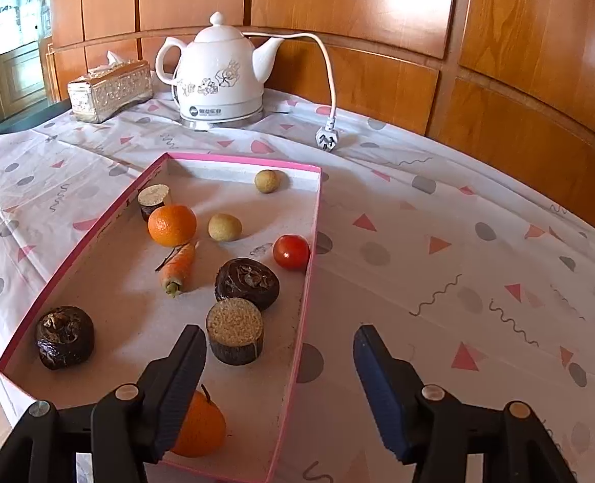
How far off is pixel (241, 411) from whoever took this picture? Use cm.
16.4 cm
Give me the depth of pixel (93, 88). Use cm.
47.6 cm
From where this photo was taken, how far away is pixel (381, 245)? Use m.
0.299 m
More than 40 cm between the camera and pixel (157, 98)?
Yes
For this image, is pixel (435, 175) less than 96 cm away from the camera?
Yes
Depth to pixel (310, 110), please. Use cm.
51.7 cm
